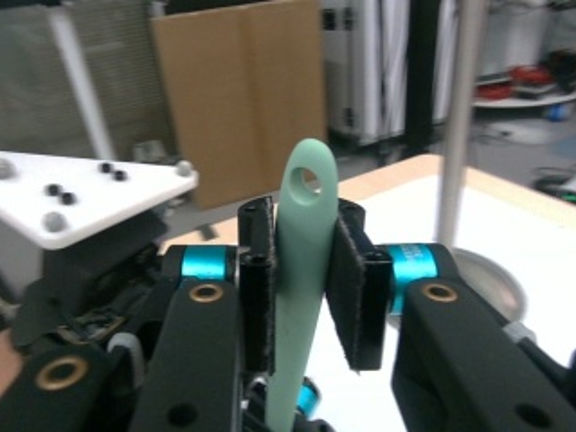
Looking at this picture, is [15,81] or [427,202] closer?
[427,202]

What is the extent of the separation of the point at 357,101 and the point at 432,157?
1.535m

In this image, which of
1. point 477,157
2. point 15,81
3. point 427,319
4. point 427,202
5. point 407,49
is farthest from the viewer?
point 477,157

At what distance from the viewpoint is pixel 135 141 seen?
7.737 ft

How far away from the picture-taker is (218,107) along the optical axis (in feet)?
5.814

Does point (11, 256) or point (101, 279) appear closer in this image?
point (101, 279)

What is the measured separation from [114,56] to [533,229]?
2.278 metres

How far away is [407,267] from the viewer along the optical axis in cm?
8.2

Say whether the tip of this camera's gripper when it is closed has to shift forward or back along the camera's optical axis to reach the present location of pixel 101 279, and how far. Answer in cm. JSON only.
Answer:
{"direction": "forward", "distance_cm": 2.9}

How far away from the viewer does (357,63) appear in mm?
2075

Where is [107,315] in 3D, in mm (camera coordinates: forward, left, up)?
(150, 72, -40)

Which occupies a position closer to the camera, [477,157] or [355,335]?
[355,335]

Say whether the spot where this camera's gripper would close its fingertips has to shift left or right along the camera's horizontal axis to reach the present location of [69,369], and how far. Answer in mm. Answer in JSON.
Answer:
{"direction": "left", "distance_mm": 30}

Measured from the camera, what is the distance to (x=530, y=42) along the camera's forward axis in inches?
115.35

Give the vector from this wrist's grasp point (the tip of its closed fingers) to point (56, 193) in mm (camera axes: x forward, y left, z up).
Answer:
(7, 74, 14)

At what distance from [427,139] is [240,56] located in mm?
886

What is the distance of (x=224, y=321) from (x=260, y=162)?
195.5 cm

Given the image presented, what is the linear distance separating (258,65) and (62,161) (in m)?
1.787

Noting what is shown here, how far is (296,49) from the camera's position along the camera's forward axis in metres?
1.858

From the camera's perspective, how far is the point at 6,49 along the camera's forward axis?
6.303 ft

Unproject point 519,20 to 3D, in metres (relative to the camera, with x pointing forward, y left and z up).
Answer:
(2.838, -1.602, 1.361)

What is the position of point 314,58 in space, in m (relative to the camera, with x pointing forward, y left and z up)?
(1.924, -0.124, 0.770)

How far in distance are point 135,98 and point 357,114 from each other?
4.268ft

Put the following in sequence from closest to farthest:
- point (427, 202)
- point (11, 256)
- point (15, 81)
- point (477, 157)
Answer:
point (427, 202) → point (11, 256) → point (15, 81) → point (477, 157)

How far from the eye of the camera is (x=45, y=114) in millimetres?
2103

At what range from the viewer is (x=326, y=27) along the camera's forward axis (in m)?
2.245

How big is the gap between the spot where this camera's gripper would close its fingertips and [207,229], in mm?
484
